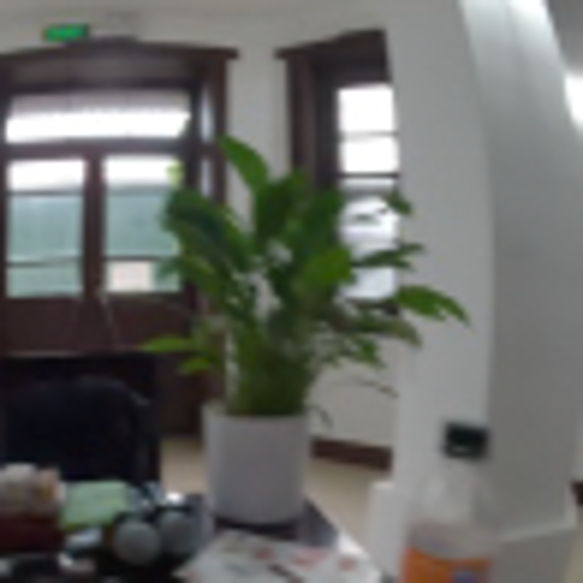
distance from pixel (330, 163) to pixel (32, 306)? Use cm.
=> It's about 240.2 centimetres.
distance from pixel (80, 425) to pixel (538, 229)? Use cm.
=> It's about 127.7 centimetres.
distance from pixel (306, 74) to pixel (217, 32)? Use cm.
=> It's about 72.5 centimetres.
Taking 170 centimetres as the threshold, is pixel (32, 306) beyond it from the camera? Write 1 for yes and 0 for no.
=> 1
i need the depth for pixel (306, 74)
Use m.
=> That's 3.593 metres.
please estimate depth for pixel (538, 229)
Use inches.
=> About 51.3 inches from the camera.
